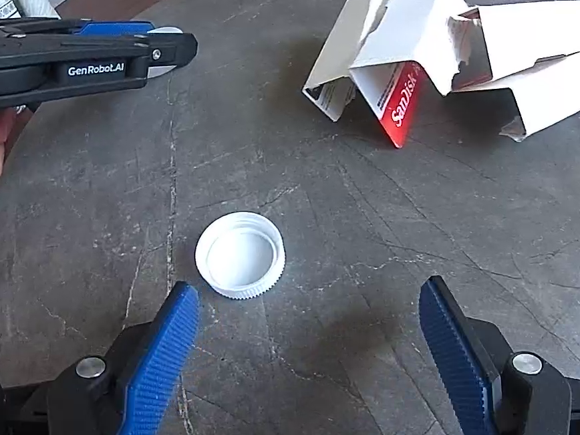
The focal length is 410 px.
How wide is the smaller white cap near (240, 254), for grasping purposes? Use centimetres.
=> ~3.2 centimetres.
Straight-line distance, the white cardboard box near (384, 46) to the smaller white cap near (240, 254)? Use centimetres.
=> ~9.5 centimetres.
